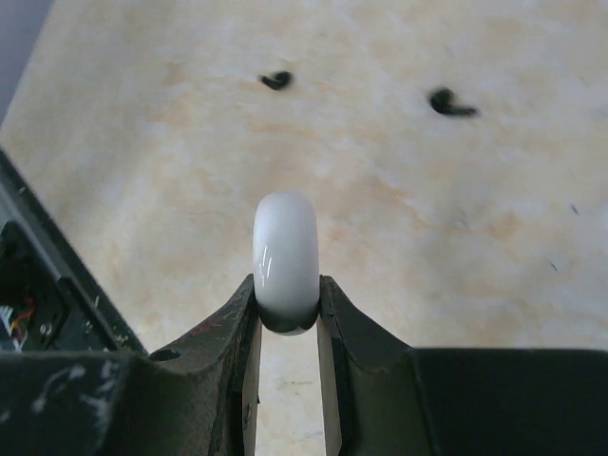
How far into the scene is pixel (218, 113), counting from the camera?
A. 16 centimeters
B. 36 centimeters
C. 52 centimeters
D. 24 centimeters
B.

which is deeper pixel (309, 381) or pixel (98, 267)
A. pixel (98, 267)
B. pixel (309, 381)
A.

Say the depth of pixel (212, 290).
A. 73 centimeters
B. 15 centimeters
C. 34 centimeters
C.

How far away from the viewer does pixel (38, 125) sit?
A. 28 centimeters
B. 53 centimeters
C. 98 centimeters
B.

Is pixel (283, 277) more distant from the camera than 9.3 centimeters?
A. No
B. Yes
B.

What distance separates pixel (98, 267) from pixel (283, 277)?
A. 18 centimeters
B. 38 centimeters
B.

In this picture, how far from the camera is pixel (512, 313)?
A. 15 centimeters
B. 22 centimeters
C. 32 centimeters
B.

